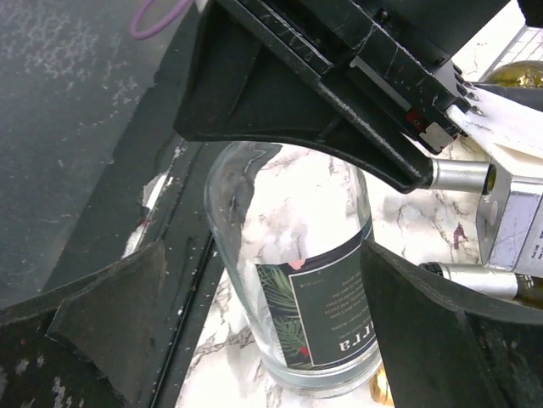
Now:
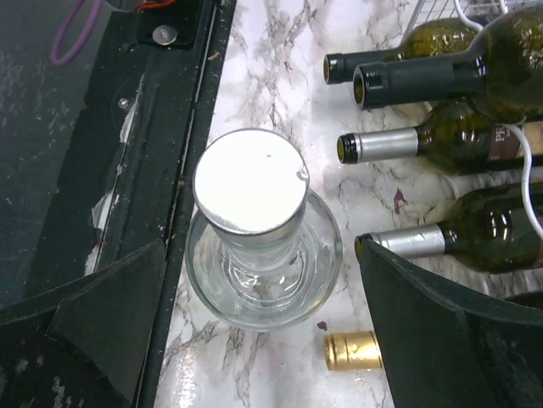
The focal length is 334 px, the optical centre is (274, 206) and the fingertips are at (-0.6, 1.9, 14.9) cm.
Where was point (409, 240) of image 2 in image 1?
[480, 277]
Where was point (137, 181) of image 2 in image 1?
[192, 167]
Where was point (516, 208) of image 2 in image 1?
out of view
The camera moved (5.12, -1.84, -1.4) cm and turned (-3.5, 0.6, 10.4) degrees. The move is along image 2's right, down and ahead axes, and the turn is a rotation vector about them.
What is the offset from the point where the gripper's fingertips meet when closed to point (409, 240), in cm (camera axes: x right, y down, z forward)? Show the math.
In image 1: (480, 277)
Lens distortion: small
With the camera's turn undone = (480, 277) rotated by (3.5, -0.6, -10.4) degrees = (481, 218)
Parallax in x = 481 - 409 = 72 px
Pixels from centre = 481 - 274 = 207 px
Depth = (focal length * move right - pixels from centre * move ahead) / parallax = (334 * 5.12 - 207 * (-1.4)) / 72 = (1710.08 - (-289.8)) / 72 = 1999.88 / 72 = 27.8 cm
Right of the camera = (x - centre x) * depth / focal length = (409 - 274) * 27.8 / 334 = 11.2 cm
Down from the camera = (y - centre y) * depth / focal length = (240 - 206) * 27.8 / 334 = 2.8 cm
From the fingertips = (right, down, depth) - fingertips = (11.2, 2.8, 27.8) - (-0.6, 1.9, 14.9) = (11.8, 0.9, 12.9) cm
If I closed now, would that point be between the fingertips? no
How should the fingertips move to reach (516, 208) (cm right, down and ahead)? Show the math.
In image 1: out of view, so can't triangulate
Depth ~ 26.2 cm
Right of the camera ~ 19.3 cm
Down from the camera ~ 0.2 cm
From the fingertips = (right, down, depth) - fingertips = (19.3, 0.2, 26.2) - (-0.6, 1.9, 14.9) = (19.9, -1.7, 11.3) cm
If I closed now, would that point be between the fingertips? no
